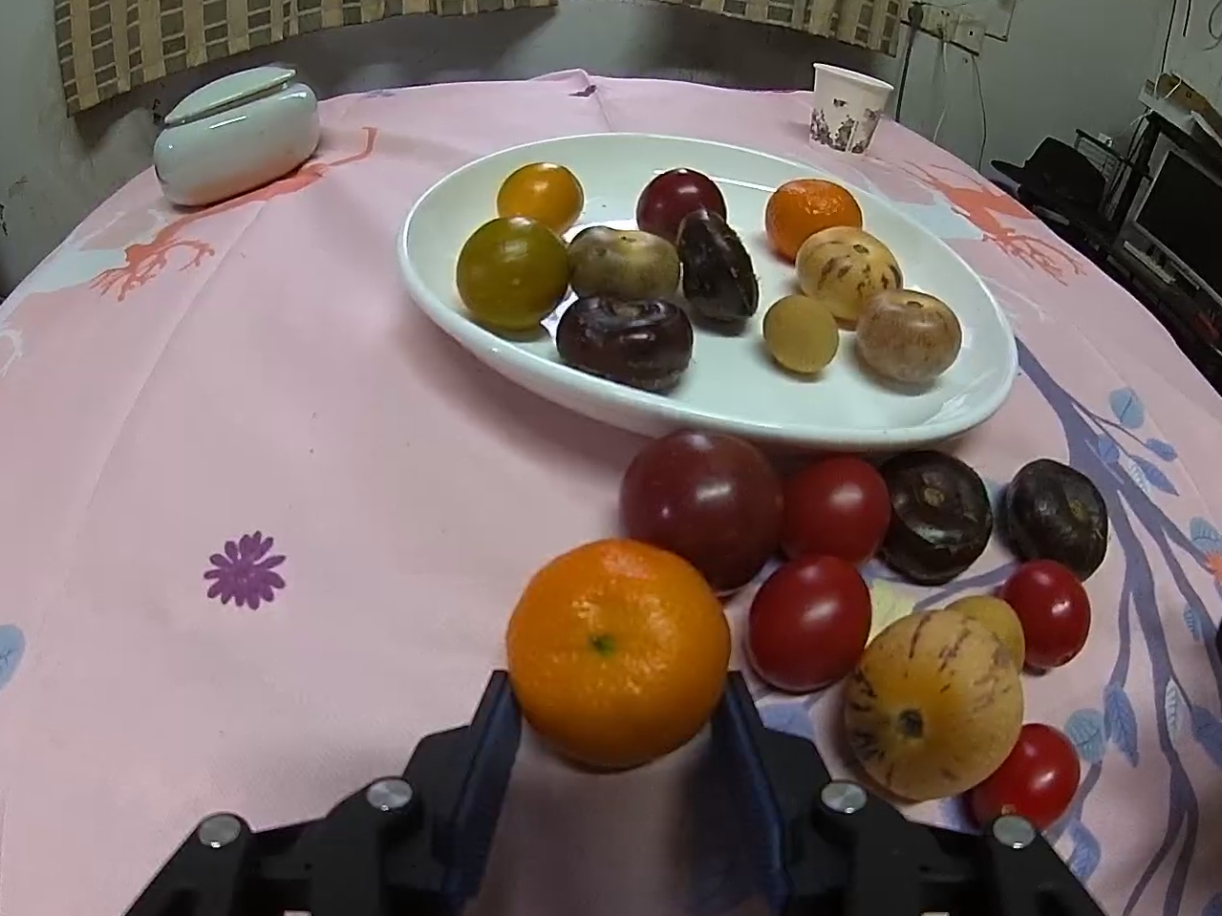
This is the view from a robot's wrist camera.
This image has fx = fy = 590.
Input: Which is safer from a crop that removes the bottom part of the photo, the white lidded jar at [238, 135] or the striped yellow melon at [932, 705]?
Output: the white lidded jar
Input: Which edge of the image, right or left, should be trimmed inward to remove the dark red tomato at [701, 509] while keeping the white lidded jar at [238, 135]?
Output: right
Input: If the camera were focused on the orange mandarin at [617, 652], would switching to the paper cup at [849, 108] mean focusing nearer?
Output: no
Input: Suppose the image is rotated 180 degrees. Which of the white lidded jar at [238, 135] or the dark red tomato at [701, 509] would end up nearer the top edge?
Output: the dark red tomato
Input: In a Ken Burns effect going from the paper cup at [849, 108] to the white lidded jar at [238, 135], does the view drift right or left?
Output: left
